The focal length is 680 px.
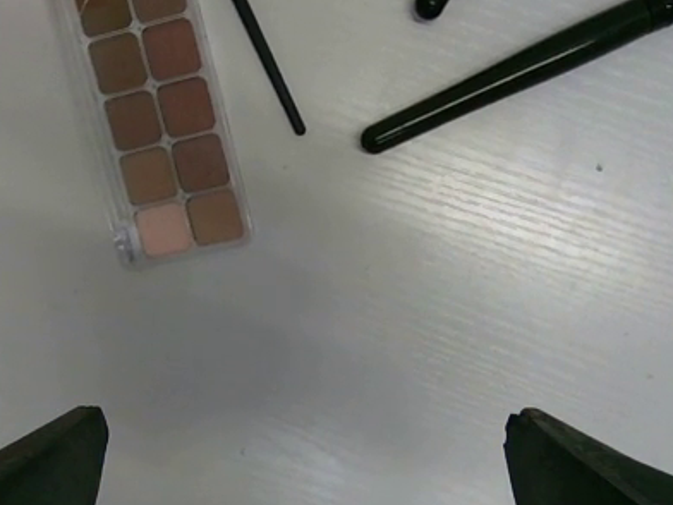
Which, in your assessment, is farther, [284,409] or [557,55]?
[284,409]

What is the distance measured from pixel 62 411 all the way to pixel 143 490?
0.048 metres

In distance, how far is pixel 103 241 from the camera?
26.5 centimetres

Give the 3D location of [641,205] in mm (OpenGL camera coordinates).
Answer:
(115, 17, -261)

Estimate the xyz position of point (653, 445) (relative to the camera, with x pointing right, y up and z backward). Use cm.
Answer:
(12.9, -7.9, -27.1)

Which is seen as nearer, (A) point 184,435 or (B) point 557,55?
(B) point 557,55

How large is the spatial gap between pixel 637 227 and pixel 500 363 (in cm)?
7.3

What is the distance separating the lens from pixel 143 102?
0.257 meters

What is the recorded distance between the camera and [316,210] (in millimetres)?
263

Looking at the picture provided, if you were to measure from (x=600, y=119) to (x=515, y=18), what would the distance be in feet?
0.159

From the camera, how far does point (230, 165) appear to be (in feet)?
0.853

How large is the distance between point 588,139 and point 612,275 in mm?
53

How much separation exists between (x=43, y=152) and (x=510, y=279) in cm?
18.7

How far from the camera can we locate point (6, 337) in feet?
0.886

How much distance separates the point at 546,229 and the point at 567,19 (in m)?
0.076

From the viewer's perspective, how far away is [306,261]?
0.265m

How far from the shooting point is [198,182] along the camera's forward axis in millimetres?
261

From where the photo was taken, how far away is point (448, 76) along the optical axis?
0.257 meters

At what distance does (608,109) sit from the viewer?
0.846 ft

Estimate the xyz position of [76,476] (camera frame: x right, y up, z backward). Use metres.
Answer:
(-0.050, -0.043, -0.125)
